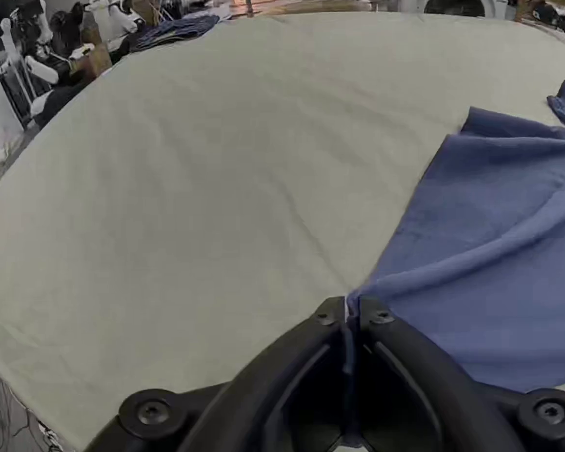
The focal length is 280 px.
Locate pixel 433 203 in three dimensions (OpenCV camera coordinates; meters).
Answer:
(0.125, -0.016, 0.207)

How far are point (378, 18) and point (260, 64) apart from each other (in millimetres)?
473

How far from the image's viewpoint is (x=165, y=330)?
19.7 centimetres

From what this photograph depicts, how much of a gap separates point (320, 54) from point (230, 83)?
0.185 meters

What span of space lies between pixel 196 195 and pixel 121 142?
0.203m

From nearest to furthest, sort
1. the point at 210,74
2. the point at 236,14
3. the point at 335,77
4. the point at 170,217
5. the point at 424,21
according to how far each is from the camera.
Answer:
the point at 170,217, the point at 335,77, the point at 210,74, the point at 424,21, the point at 236,14

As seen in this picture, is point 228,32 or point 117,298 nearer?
point 117,298

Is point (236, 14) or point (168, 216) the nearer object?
point (168, 216)

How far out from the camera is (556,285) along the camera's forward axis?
0.427 ft

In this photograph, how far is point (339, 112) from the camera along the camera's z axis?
31.7 cm

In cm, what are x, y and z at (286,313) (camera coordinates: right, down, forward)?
(0.1, 6.0, 19.0)

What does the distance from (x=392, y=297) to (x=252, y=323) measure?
0.096m

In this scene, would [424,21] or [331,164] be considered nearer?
[331,164]

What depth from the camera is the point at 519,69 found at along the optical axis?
0.338 metres

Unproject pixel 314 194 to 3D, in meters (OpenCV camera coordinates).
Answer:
(0.029, -0.028, 0.246)

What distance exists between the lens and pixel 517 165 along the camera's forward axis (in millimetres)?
191

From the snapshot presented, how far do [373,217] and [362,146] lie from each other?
0.311ft

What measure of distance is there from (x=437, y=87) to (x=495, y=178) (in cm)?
21.7

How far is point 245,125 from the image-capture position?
331 mm

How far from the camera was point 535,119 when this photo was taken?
9.79 inches

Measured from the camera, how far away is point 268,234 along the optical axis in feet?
0.757

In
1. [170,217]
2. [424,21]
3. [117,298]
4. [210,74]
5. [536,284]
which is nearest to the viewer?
[536,284]

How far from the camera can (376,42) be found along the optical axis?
47.4 cm
